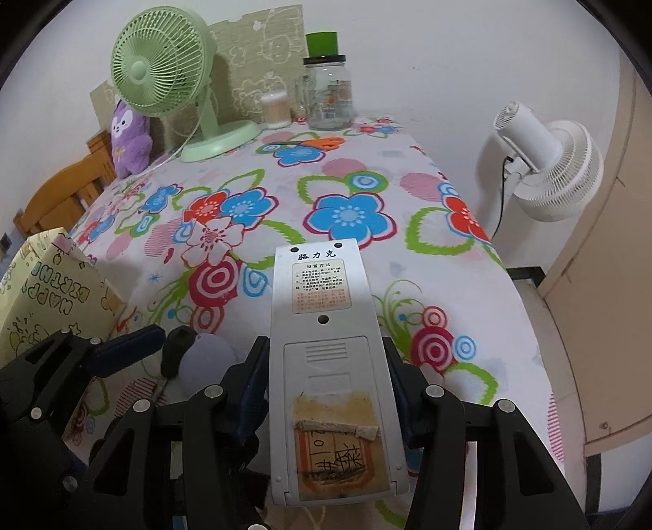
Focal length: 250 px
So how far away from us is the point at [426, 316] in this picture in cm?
The camera's distance to the point at [426, 316] comes out to 14.9 centimeters.

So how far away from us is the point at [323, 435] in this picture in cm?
The camera's distance to the point at [323, 435] comes out to 6.9 centimeters.

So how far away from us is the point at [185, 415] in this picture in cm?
The camera's distance to the point at [185, 415] comes out to 6.2 centimeters.

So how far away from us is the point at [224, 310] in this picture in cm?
The camera's distance to the point at [224, 310] comes out to 16.7 centimeters.

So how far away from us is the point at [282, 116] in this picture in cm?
The camera's distance to the point at [282, 116] comes out to 41.9 centimeters.

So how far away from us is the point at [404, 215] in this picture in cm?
The camera's distance to the point at [404, 215] comes out to 21.5 centimeters.

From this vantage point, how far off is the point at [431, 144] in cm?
The depth of the point at [431, 144] is 52.5 centimeters.

